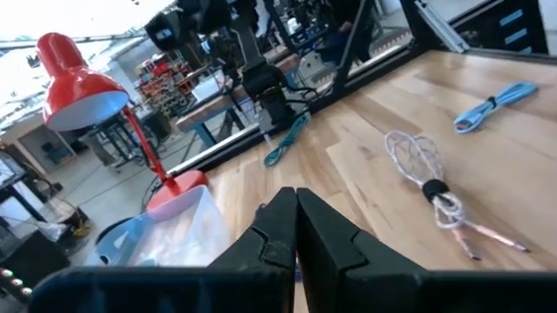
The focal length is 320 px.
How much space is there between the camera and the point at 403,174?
1.316ft

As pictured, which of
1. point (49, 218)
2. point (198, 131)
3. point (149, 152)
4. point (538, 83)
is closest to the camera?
point (538, 83)

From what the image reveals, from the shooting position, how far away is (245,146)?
0.789m

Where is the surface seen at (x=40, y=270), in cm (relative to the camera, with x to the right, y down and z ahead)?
(-243.6, 116.3, 318.9)

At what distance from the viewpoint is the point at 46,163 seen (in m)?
4.857

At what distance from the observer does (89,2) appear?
179.78 inches

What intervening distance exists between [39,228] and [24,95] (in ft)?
8.009

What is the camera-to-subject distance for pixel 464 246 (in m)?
0.274

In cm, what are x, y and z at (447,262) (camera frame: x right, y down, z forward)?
(14.2, 8.9, 27.2)

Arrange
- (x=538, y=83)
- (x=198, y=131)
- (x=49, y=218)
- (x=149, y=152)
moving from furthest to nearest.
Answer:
(x=49, y=218), (x=198, y=131), (x=149, y=152), (x=538, y=83)

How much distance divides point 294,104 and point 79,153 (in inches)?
232.92

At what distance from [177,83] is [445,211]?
544.7cm

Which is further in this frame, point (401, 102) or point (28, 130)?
point (28, 130)

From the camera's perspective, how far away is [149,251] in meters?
0.573

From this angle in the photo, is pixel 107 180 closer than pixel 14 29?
No

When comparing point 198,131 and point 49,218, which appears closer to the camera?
point 198,131

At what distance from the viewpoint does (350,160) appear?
19.55 inches

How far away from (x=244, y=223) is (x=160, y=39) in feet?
1.102

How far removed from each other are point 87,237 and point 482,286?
4.513 m

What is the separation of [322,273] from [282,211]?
1.9 centimetres

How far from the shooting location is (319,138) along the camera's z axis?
0.623 m

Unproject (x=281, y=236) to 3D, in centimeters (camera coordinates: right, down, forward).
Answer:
(0.1, 1.8, 7.2)

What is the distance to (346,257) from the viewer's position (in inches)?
2.50
